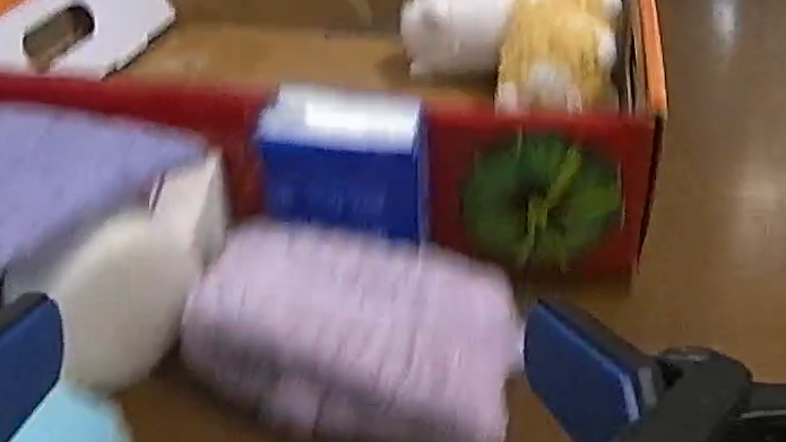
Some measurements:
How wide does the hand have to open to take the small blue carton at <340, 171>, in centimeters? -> About 5.4cm
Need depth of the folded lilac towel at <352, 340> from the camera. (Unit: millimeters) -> About 235mm
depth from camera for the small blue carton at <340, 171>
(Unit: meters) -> About 0.263m
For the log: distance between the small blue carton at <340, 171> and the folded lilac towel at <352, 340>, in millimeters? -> About 55mm
